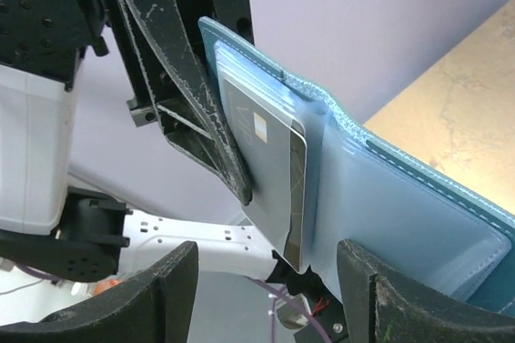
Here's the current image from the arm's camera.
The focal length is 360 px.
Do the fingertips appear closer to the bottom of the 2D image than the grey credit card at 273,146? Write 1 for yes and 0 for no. 1.
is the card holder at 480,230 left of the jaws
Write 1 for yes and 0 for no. 0
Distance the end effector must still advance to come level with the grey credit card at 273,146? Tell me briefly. About 0.9 inches.
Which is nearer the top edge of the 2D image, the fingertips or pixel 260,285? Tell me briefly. The fingertips are closer to the top edge than pixel 260,285.
